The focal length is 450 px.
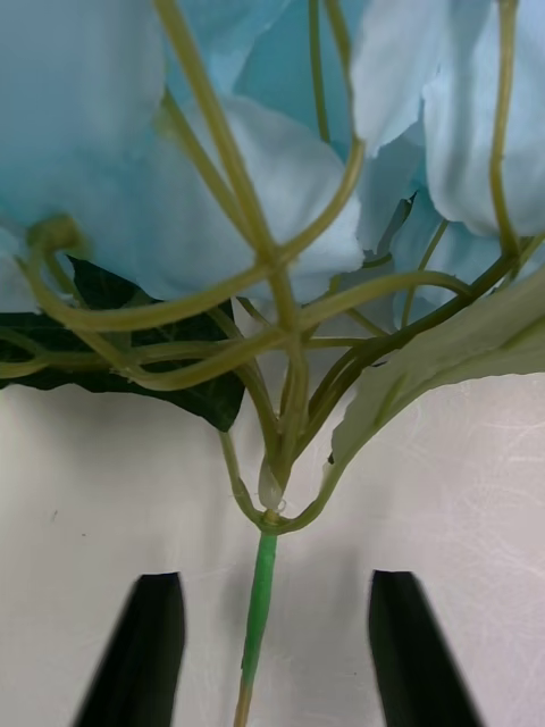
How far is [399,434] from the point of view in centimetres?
11.6

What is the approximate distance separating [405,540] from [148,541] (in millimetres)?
70

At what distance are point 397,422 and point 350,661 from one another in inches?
2.65

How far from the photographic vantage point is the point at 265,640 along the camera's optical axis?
0.402 ft

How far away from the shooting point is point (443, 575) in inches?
4.62

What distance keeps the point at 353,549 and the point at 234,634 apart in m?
0.041

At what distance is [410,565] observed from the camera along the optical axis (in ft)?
0.387

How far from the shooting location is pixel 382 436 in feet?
0.383

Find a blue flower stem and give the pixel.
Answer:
(259,596)

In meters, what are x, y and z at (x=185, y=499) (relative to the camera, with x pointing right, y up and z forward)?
(-0.022, -0.037, 0.122)

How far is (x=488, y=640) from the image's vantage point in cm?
11.7

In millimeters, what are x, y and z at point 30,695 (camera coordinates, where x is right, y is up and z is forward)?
(-70, -97, 130)

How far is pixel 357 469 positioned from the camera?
0.118 metres

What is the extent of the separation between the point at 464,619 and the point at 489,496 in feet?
0.111

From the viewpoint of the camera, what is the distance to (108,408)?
4.85 inches
